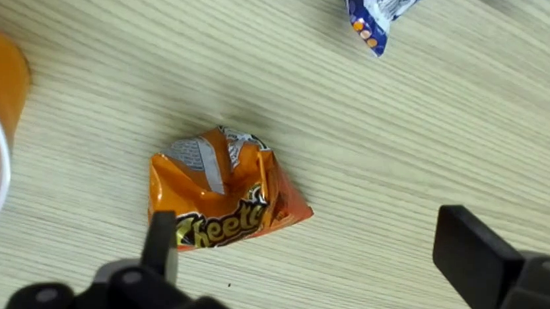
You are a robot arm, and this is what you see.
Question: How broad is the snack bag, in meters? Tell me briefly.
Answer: The snack bag: about 0.079m.

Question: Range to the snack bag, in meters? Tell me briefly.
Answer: Close to 0.259m.

